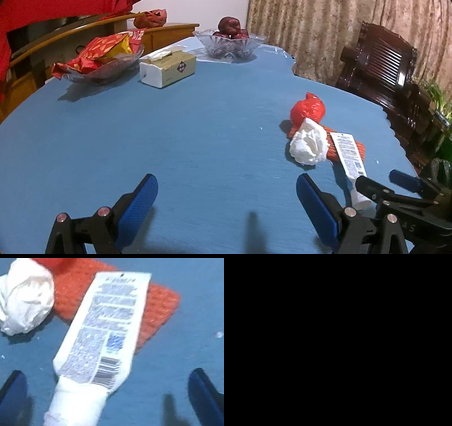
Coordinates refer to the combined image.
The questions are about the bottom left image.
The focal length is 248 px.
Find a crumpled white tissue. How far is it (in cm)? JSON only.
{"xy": [23, 297], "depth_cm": 16.2}
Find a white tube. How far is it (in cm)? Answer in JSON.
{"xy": [99, 329], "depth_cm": 16.4}
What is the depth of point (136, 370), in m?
0.157
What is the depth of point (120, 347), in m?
0.153
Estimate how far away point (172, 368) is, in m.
0.155
